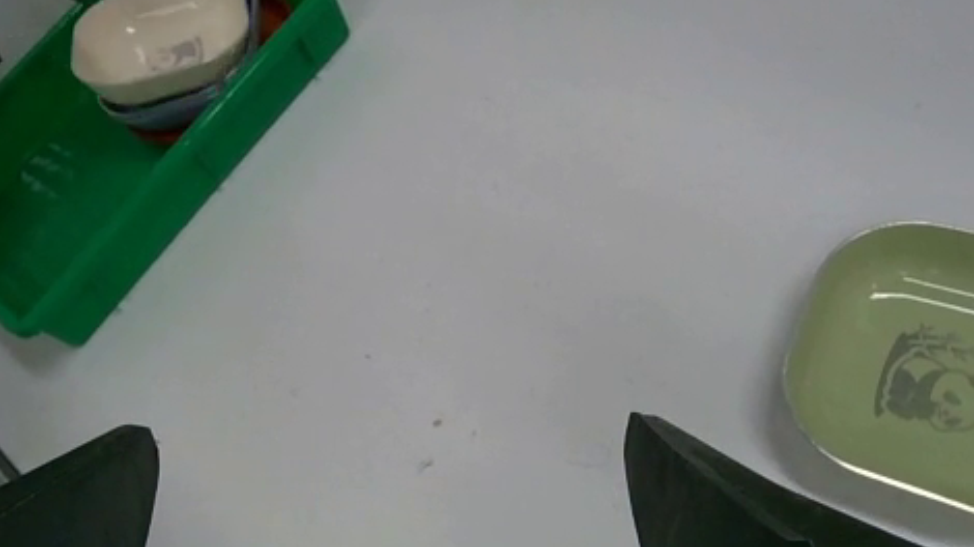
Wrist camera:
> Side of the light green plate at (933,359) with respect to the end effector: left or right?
right
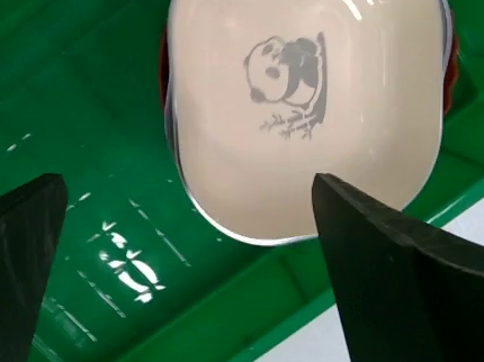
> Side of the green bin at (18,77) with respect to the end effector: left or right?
left
